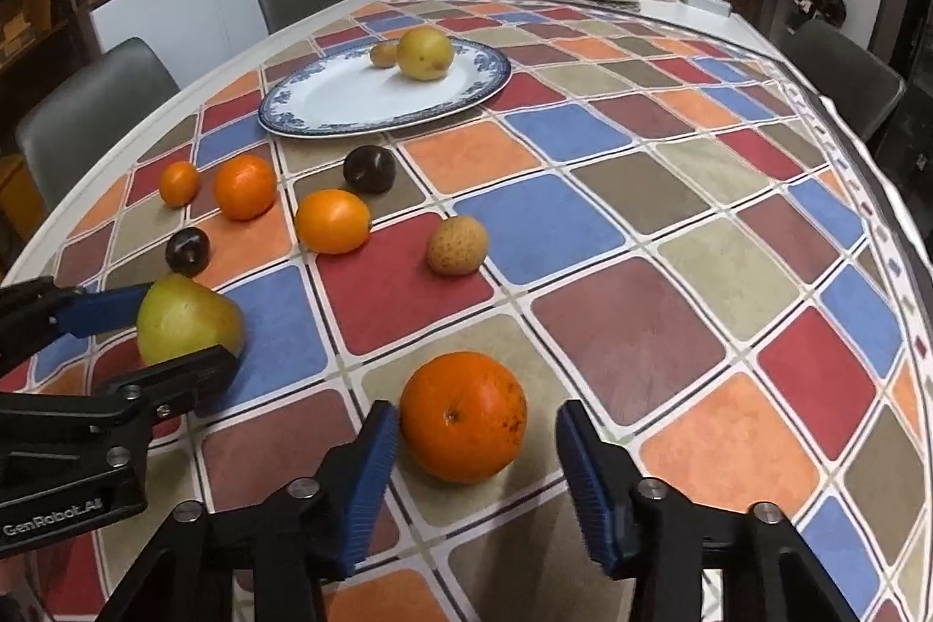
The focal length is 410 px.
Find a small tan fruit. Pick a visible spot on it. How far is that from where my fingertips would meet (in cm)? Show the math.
Where the fingertips would meet: at (480, 413), depth ≈ 12.9 cm
Small tan fruit: at (457, 246), depth ≈ 17.0 cm
Ahead = object depth − fingertip depth = 17.0 − 12.9 = 4.1 cm
Right of the fingertips ≈ -0.9 cm
Down from the fingertips ≈ -5.9 cm
Total distance = √(ahead² + right² + down²) = √(4.1² + (-0.9)² + (-5.9)²) = 7.2 cm
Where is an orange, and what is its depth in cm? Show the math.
Location: (461, 405)
Edges: (435, 358), (493, 475)
Apparent span = √((493 − 435)² + (475 − 358)²) = 131 px
True span ≈ 4.0 cm
Depth = focal length × true span ÷ apparent span = 410 × 4.0 ÷ 131 = 12.5 cm
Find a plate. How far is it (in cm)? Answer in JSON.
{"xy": [339, 95], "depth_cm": 31.1}
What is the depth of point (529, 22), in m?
0.445
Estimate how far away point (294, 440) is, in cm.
13.9
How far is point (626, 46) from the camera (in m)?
0.399
